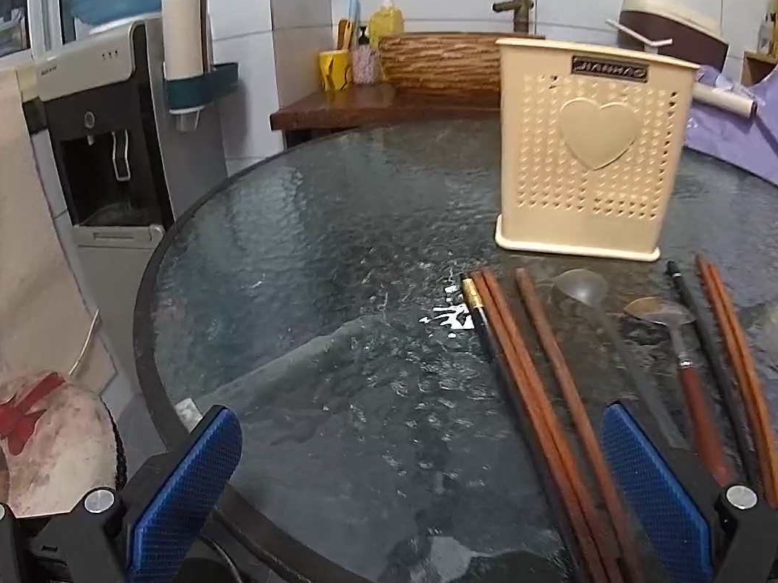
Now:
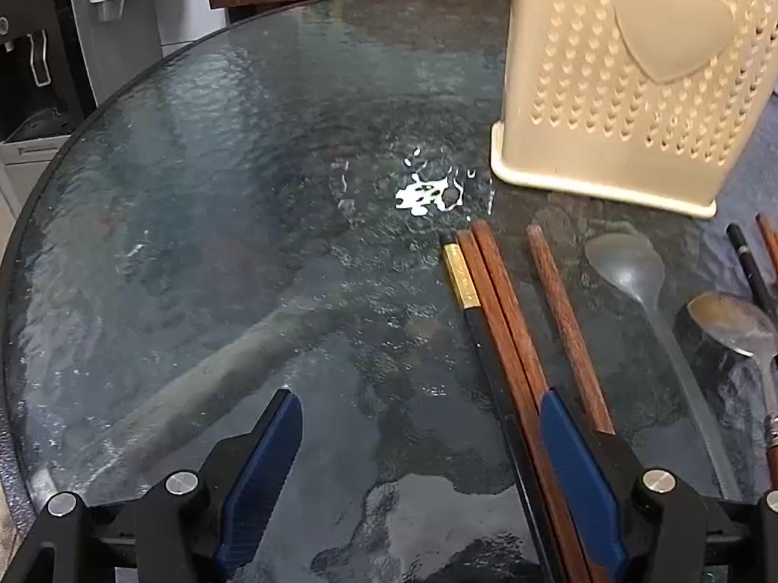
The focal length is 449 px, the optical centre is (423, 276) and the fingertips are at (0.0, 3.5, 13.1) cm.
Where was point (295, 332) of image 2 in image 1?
[343, 343]
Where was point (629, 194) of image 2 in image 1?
[590, 250]
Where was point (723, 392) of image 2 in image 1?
[651, 353]
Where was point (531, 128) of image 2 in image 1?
[517, 210]
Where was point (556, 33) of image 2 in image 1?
[525, 147]
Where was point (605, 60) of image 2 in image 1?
[558, 160]
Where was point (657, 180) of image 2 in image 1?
[608, 237]
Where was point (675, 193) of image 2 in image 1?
[623, 246]
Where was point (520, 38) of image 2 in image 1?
[506, 152]
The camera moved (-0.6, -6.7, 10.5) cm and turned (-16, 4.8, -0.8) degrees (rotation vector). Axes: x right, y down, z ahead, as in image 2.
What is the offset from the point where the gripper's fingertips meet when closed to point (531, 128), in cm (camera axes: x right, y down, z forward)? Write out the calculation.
In image 1: (517, 210)
Lens distortion: too large to triangulate
Estimated depth ≈ 20.2 cm
Right of the camera ≈ 5.2 cm
Down from the camera ≈ -7.1 cm
Offset = (right, down, depth) - fingertips = (5.2, -7.1, 20.2) - (0.0, 3.5, 13.1) = (5.2, -10.6, 7.1) cm
If I closed now, would that point be between the fingertips? no
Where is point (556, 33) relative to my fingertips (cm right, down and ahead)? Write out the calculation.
In image 1: (525, 147)
Lens distortion: too large to triangulate
Estimated depth ≈ 16.4 cm
Right of the camera ≈ 5.6 cm
Down from the camera ≈ -10.3 cm
Offset = (right, down, depth) - fingertips = (5.6, -10.3, 16.4) - (0.0, 3.5, 13.1) = (5.6, -13.8, 3.3) cm
If I closed now, would that point be between the fingertips? no
